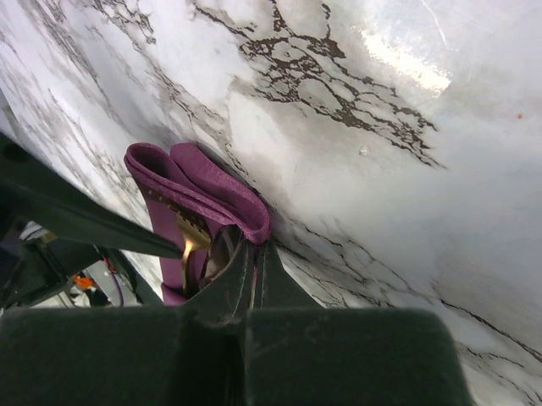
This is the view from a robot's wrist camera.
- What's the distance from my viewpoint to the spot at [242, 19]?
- Roughly 4.0 inches.
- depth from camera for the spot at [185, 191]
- Roughly 6.0 inches.
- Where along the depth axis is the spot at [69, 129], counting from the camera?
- Roughly 12.6 inches.
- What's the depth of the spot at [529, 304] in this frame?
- Roughly 3.2 inches.
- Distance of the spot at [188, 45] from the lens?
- Roughly 5.0 inches.
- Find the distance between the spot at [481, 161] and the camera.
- Roughly 2.9 inches.
